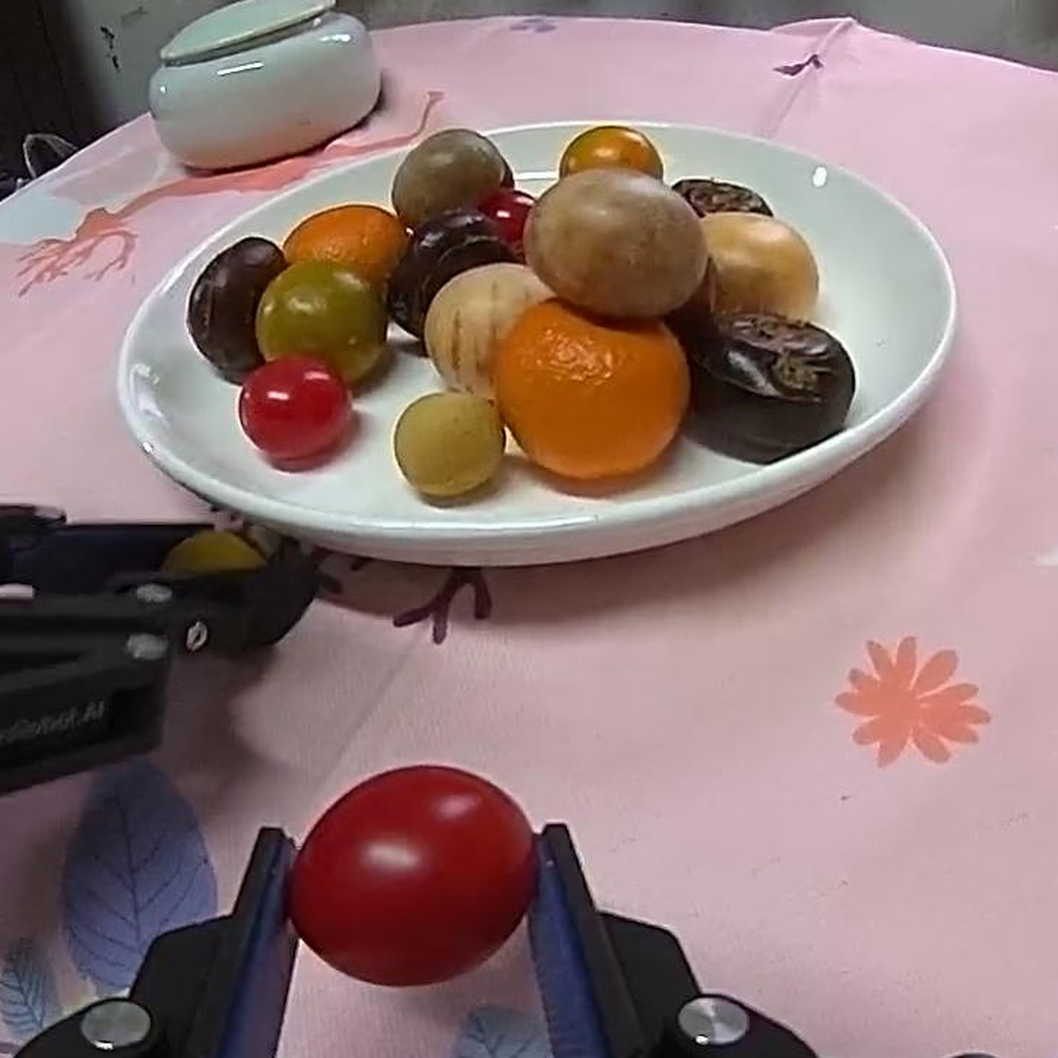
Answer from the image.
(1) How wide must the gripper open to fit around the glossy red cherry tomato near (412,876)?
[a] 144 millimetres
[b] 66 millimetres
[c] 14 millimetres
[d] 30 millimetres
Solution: [d] 30 millimetres
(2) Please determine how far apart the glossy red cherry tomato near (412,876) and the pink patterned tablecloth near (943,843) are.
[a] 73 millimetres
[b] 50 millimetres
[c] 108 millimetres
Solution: [c] 108 millimetres
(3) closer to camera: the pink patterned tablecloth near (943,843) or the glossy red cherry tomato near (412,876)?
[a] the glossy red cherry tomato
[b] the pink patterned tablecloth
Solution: [a] the glossy red cherry tomato
